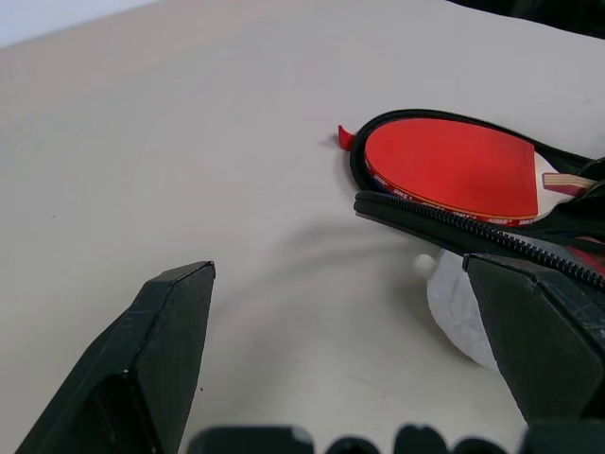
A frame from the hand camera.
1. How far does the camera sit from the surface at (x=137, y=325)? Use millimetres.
65mm.
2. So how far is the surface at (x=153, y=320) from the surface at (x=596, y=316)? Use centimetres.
7.8cm.
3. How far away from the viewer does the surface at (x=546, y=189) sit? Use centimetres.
29.2cm.
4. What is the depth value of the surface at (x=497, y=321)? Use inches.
3.4in.
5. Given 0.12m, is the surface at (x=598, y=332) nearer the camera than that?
Yes.
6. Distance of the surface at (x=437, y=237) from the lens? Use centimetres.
14.9cm.
